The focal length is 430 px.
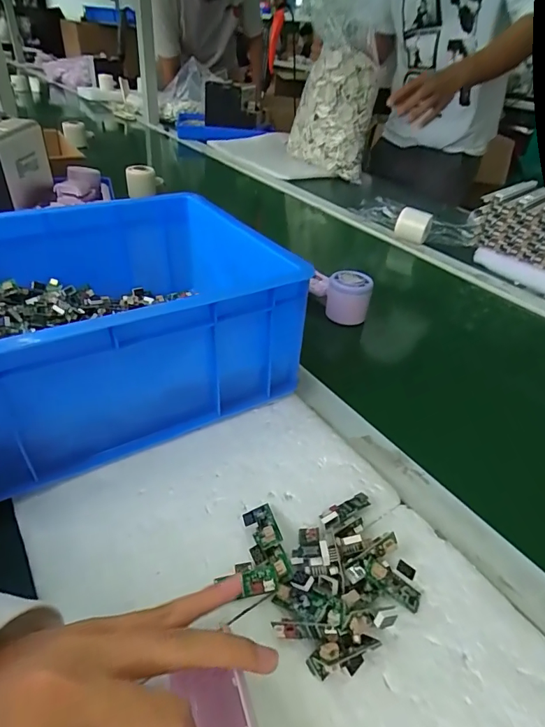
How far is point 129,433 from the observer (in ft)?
1.138

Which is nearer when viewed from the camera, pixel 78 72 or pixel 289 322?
pixel 289 322

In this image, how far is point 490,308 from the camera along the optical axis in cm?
78.5

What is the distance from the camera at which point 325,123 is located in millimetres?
1035

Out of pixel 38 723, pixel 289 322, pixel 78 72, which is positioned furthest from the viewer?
pixel 78 72

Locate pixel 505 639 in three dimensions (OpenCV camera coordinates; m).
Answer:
(0.143, 0.169, 0.263)

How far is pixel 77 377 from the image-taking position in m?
0.290

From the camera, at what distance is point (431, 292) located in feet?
4.091

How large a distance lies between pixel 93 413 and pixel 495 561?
314 mm

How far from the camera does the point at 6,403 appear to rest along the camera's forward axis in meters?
0.277

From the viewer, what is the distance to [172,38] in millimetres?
1776

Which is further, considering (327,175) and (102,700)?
(327,175)

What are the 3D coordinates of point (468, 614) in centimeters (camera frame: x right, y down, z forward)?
(12.5, 16.0, 27.4)

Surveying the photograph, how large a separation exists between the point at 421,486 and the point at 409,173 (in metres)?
1.114

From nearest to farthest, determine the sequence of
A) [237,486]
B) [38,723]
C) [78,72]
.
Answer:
[38,723] → [237,486] → [78,72]

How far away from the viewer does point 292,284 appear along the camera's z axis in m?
0.337

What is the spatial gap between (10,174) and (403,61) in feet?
3.427

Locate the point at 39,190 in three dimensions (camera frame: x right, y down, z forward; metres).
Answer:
(-0.353, -0.262, 0.650)

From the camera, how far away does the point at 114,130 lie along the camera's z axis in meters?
1.719

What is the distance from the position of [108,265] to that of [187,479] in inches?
10.95

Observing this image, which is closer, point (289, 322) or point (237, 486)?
point (237, 486)

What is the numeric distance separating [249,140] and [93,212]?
1.002 meters

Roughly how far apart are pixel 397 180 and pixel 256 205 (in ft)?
1.496
